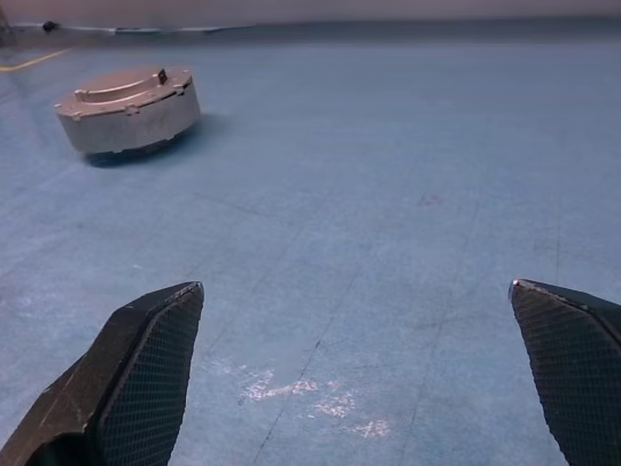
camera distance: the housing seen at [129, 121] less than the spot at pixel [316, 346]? no
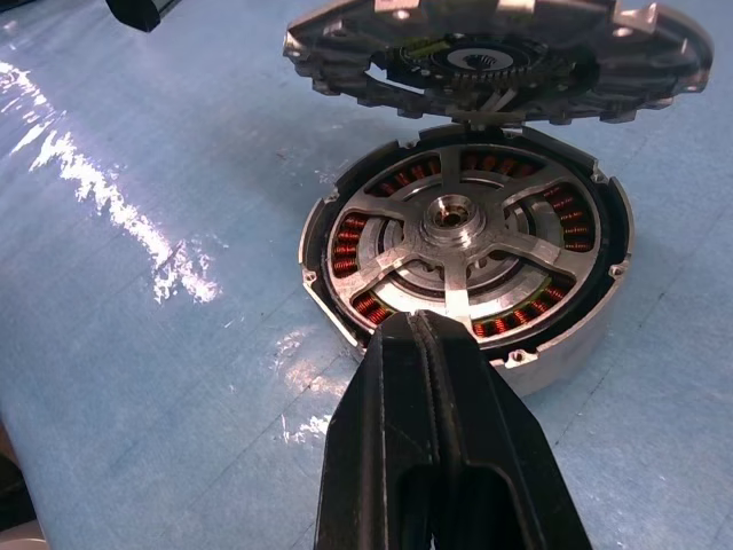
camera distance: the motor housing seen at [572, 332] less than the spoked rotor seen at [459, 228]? yes
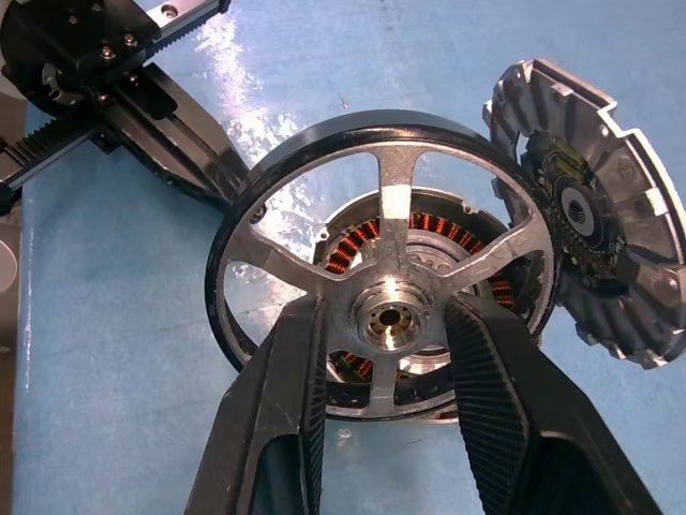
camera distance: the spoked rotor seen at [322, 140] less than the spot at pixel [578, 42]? yes
